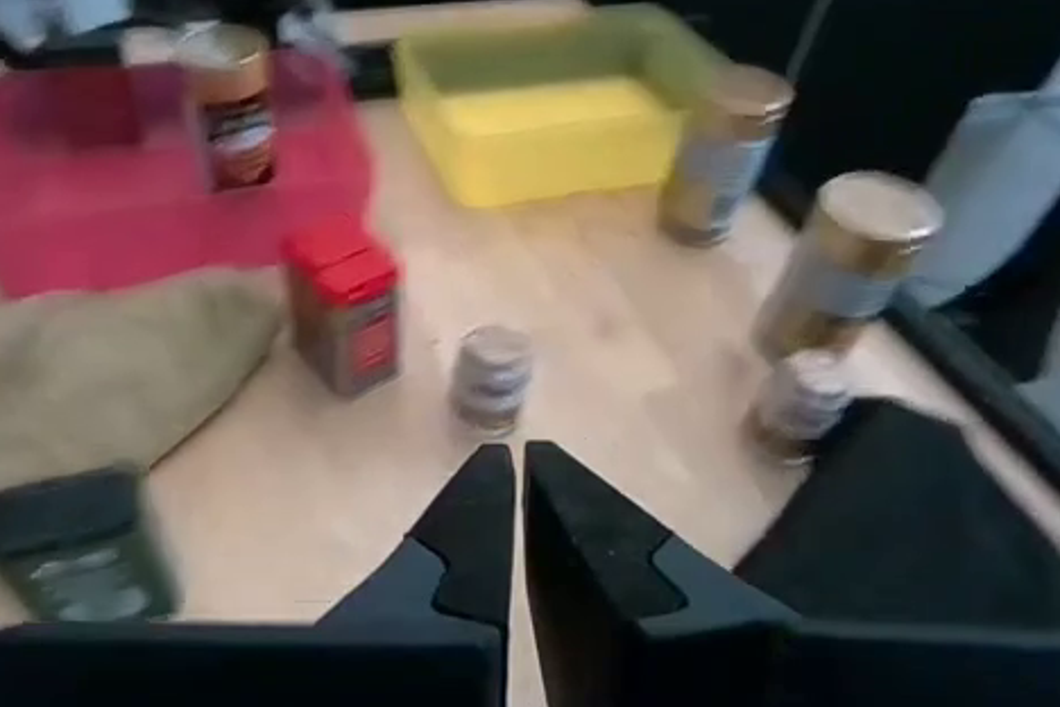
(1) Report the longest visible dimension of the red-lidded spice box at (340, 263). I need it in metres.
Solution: 0.095 metres.
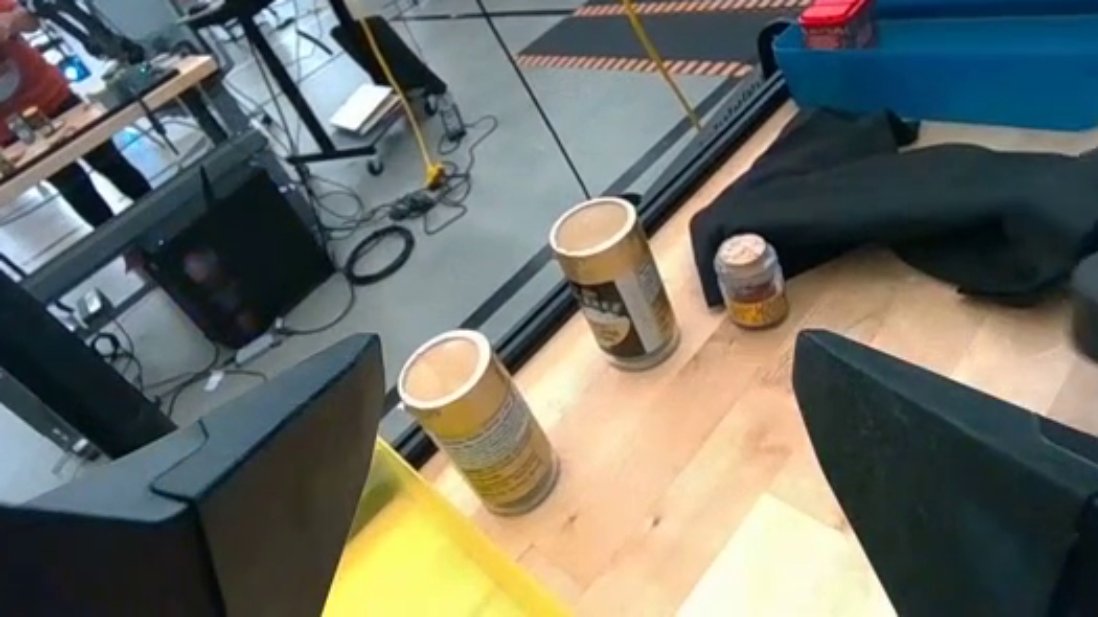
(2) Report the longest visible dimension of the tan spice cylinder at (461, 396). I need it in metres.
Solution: 0.123 metres.
